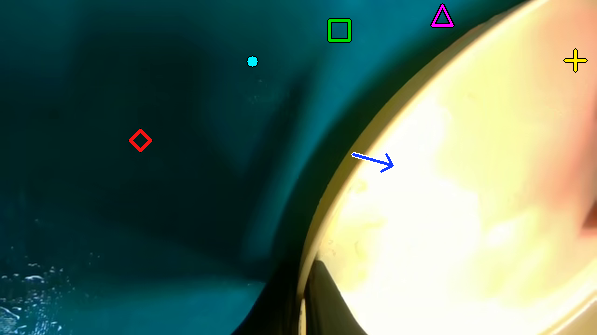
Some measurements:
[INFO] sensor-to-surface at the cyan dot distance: 0.068 meters
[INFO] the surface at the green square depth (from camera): 0.069 meters
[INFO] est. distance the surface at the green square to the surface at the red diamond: 0.052 meters
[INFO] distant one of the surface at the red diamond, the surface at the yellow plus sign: the surface at the yellow plus sign
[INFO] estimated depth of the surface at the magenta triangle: 0.075 meters
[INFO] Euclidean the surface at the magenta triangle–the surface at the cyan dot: 0.049 meters
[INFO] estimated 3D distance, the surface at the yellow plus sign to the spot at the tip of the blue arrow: 0.068 meters
